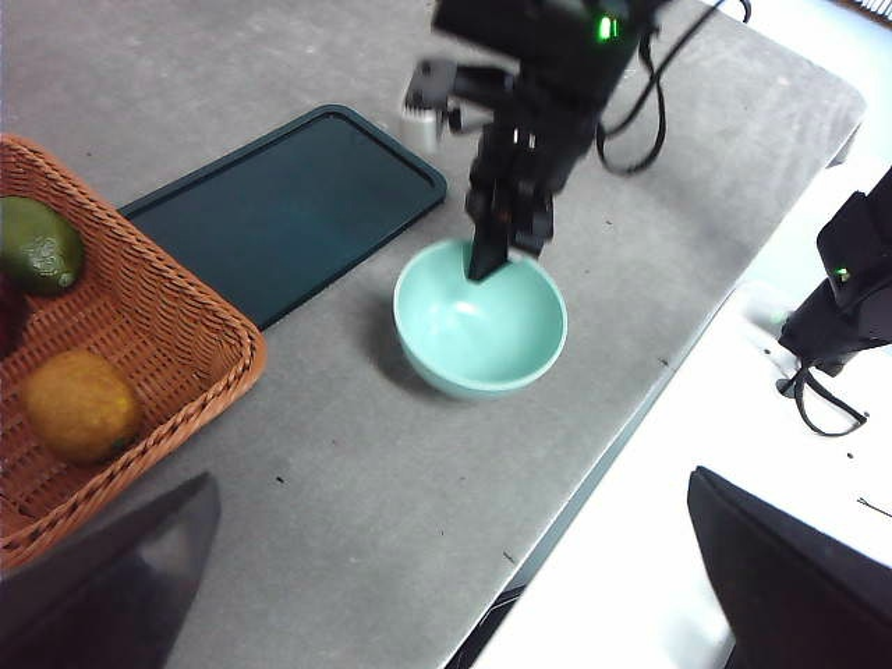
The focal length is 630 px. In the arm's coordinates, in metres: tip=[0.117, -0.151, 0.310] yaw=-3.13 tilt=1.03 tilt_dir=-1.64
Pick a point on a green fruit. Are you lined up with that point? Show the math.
Green fruit: at (35, 244)
Where the gripper would land if it went straight down: below the picture
Gap right in the picture ≈ -0.253 m
Gap up in the picture ≈ 0.253 m
Picture right, in the arm's axes = (cos(yaw), sin(yaw)) = (cos(-3.13), sin(-3.13)) = (-1.000, -0.012)
Picture up, in the arm's axes = (-sin(yaw), cos(yaw)) = (0.012, -1.000)
Move = gap right × picture right + gap up × picture up = -0.253 × (-1.000, -0.012) + 0.253 × (0.012, -1.000) = (0.256, -0.250) m
New position = tip + move = (0.117, -0.151) + (0.256, -0.250) = (0.373, -0.401) m
Distance to move = √(0.256² + (-0.250)²) = 0.358 m
Lined up (within 0.02 m)? 0.358 ≥ 0.02, so no
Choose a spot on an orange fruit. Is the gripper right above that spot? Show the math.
Orange fruit: at (81, 404)
Where the gripper would land if it went straight down: below the picture
Gap right in the picture ≈ -0.189 m
Gap up in the picture ≈ 0.141 m
Picture right, in the arm's axes = (cos(yaw), sin(yaw)) = (cos(-3.13), sin(-3.13)) = (-1.000, -0.012)
Picture up, in the arm's axes = (-sin(yaw), cos(yaw)) = (0.012, -1.000)
Move = gap right × picture right + gap up × picture up = -0.189 × (-1.000, -0.012) + 0.141 × (0.012, -1.000) = (0.191, -0.139) m
New position = tip + move = (0.117, -0.151) + (0.191, -0.139) = (0.308, -0.290) m
Distance to move = √(0.191² + (-0.139)²) = 0.236 m
Lined up (within 0.02 m)? 0.236 ≥ 0.02, so no
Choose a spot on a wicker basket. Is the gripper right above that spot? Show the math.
Wicker basket: at (155, 328)
Where the gripper would land if it went straight down: below the picture
Gap right in the picture ≈ -0.180 m
Gap up in the picture ≈ 0.225 m
Picture right, in the arm's axes = (cos(yaw), sin(yaw)) = (cos(-3.13), sin(-3.13)) = (-1.000, -0.012)
Picture up, in the arm's axes = (-sin(yaw), cos(yaw)) = (0.012, -1.000)
Move = gap right × picture right + gap up × picture up = -0.180 × (-1.000, -0.012) + 0.225 × (0.012, -1.000) = (0.183, -0.223) m
New position = tip + move = (0.117, -0.151) + (0.183, -0.223) = (0.300, -0.374) m
Distance to move = √(0.183² + (-0.223)²) = 0.288 m
Lined up (within 0.02 m)? 0.288 ≥ 0.02, so no
